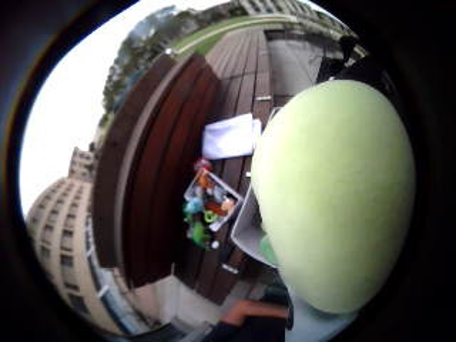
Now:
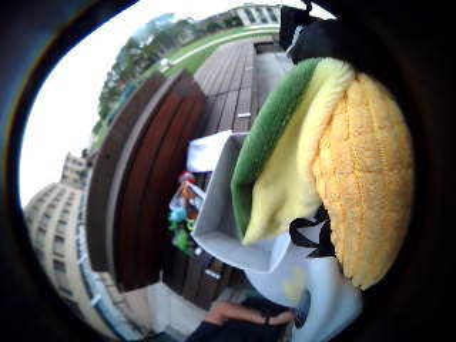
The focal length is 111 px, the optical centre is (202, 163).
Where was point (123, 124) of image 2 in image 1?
[130, 110]
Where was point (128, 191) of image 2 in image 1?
[139, 181]
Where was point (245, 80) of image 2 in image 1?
[261, 63]
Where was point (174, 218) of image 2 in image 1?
[190, 209]
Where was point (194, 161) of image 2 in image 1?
[211, 147]
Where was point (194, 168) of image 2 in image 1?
[211, 155]
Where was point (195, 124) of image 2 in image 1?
[210, 109]
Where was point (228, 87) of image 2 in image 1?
[243, 70]
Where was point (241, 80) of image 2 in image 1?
[256, 63]
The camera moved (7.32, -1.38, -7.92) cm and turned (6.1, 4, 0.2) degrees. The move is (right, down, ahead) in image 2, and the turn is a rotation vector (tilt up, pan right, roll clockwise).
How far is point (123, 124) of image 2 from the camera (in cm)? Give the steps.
Same point in image 1: (130, 110)
Lens distortion: too large to triangulate
Depth by eye ≈ 96.1 cm
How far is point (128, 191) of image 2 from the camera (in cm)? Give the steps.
Same point in image 1: (139, 181)
Lens distortion: too large to triangulate
Depth by eye ≈ 71.3 cm
